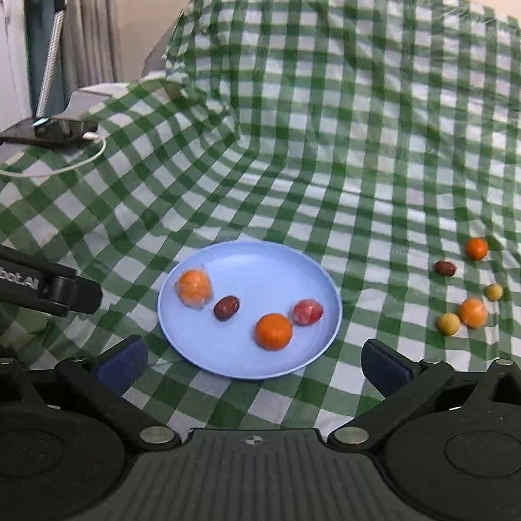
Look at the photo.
Prompt: To pick up the blue plate, how wide is it across, in mm?
Response: 196 mm

Prompt: What's the range from the camera to the blue plate, in mm?
Response: 419 mm

